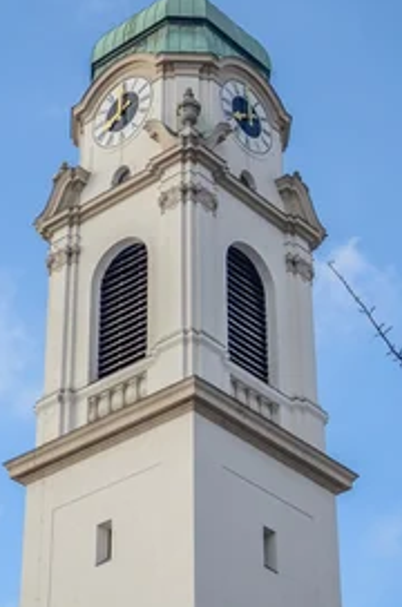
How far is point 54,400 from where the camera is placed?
1518 inches

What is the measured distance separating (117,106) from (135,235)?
20.8 ft

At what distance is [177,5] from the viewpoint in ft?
158

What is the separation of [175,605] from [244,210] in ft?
45.7

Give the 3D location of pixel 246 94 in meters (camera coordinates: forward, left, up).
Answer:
(46.28, -1.44, 6.57)

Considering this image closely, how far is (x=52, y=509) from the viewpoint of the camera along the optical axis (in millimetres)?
36573

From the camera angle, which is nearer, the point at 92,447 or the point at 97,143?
the point at 92,447

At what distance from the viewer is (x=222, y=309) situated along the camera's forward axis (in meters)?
38.1

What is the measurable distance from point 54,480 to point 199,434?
15.6 ft

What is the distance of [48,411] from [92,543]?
4.96 metres

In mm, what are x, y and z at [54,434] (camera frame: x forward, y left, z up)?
(37974, 3798, -3391)

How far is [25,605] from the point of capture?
3550cm

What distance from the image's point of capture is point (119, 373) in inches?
1481

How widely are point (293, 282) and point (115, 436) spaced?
859cm

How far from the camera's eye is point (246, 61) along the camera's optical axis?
155ft

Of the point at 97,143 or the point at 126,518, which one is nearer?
the point at 126,518

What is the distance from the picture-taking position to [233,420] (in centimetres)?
3538

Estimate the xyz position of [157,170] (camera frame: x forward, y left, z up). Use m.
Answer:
(41.08, 1.22, 3.72)

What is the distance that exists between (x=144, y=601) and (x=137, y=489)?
3.02 m

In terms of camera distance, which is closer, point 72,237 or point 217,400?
point 217,400

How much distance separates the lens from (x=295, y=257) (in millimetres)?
42528
